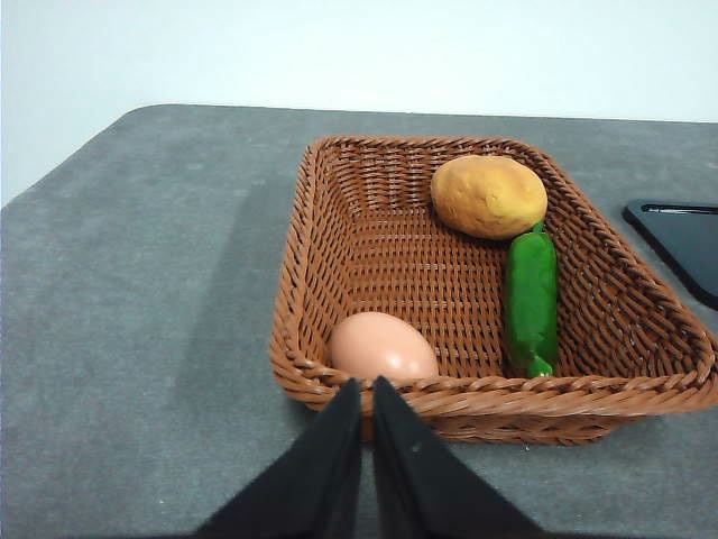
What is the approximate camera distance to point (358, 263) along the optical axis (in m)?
0.37

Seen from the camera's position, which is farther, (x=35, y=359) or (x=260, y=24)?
(x=260, y=24)

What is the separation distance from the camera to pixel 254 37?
2.156ft

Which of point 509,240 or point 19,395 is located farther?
point 509,240

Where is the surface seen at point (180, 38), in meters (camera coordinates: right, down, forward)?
(-0.240, -0.297, 0.657)

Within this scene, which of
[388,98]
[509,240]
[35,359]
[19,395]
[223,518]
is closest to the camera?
[223,518]

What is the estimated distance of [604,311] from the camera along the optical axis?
28.0cm

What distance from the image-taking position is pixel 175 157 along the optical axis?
549 millimetres

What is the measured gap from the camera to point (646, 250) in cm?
41.6

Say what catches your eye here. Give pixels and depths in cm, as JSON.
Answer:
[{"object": "green vegetable", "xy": [531, 301], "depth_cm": 29.0}, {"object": "orange-yellow round fruit", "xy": [489, 195], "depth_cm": 35.0}, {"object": "egg", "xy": [381, 349], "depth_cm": 23.5}, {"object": "wicker basket", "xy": [336, 226], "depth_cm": 36.8}]

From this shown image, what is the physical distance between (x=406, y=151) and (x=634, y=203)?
222 millimetres

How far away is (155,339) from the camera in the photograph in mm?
307

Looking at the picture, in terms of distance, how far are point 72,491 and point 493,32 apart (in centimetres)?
65.6

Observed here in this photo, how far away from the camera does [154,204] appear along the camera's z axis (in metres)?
0.45

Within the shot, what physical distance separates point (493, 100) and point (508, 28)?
9.0 centimetres

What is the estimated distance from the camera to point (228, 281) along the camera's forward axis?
0.36 metres

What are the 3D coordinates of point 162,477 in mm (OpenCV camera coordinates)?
(-92, 94, 231)

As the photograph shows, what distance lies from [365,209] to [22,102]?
0.56 meters
